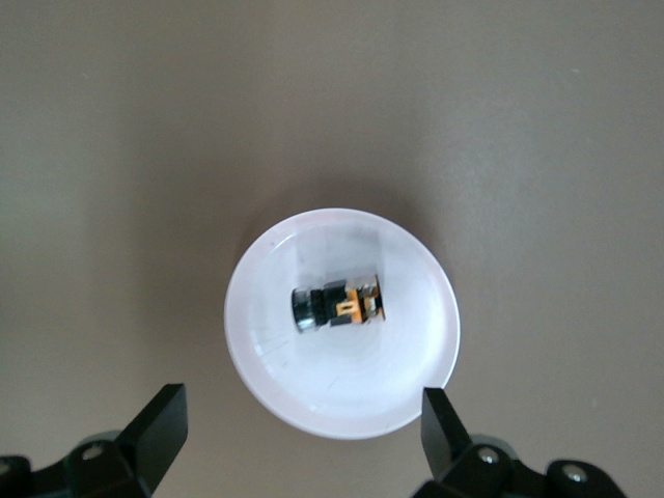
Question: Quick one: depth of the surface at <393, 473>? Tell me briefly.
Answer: The camera sees the surface at <393, 473> at a depth of 34.1 cm.

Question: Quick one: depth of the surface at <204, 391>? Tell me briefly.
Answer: The camera sees the surface at <204, 391> at a depth of 36.5 cm.

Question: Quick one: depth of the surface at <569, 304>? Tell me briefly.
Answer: The camera sees the surface at <569, 304> at a depth of 29.4 cm.

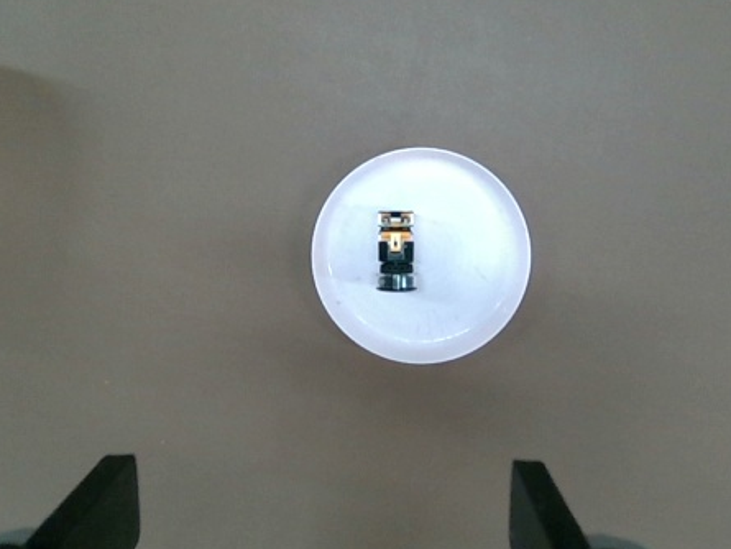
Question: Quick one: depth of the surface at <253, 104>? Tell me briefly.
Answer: The camera sees the surface at <253, 104> at a depth of 54.6 cm.

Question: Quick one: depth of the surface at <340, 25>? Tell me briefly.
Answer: The camera sees the surface at <340, 25> at a depth of 52.7 cm.

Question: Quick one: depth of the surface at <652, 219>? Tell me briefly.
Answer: The camera sees the surface at <652, 219> at a depth of 53.2 cm.

